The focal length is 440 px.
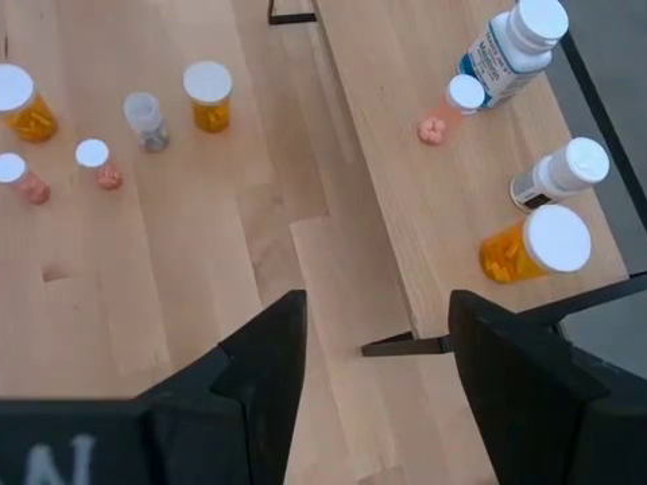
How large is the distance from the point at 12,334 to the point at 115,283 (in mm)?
93

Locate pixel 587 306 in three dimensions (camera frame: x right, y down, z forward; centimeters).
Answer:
(18.9, 4.6, 30.8)

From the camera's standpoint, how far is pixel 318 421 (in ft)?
1.402

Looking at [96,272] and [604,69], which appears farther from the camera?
[604,69]

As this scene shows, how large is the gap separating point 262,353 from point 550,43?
1.057 ft

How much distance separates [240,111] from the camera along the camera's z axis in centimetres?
48.7

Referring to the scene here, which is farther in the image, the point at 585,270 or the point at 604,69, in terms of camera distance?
the point at 604,69

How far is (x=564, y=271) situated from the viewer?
264mm

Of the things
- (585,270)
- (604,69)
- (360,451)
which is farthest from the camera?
(604,69)

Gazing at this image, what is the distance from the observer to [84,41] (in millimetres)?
469

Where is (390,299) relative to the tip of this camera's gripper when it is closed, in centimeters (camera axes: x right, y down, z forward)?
(6.0, 4.3, 36.0)

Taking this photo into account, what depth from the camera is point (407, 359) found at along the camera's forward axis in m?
0.458

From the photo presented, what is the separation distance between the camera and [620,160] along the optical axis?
1503 mm

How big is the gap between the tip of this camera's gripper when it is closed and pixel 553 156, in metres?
0.270

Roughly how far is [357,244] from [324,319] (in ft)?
0.296

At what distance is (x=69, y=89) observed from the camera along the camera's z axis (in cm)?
45.2

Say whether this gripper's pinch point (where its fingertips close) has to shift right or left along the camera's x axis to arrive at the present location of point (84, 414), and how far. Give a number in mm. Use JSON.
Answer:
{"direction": "left", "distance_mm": 31}

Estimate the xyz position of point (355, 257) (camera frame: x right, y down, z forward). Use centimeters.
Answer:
(3.4, 1.7, 47.3)

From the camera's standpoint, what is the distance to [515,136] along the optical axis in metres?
0.369

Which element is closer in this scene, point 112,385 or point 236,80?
point 112,385

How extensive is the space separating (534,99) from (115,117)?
40.9 cm

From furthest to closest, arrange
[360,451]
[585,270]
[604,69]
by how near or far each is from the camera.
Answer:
[604,69]
[360,451]
[585,270]

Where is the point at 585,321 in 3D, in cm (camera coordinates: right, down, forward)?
(80.4, 24.2, 131.8)

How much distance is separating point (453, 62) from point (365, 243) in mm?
199

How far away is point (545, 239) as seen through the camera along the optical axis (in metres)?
0.271

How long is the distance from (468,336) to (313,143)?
42.9 cm

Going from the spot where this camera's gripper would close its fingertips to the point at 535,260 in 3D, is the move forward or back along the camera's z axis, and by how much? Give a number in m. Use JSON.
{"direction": "forward", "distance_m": 0.162}
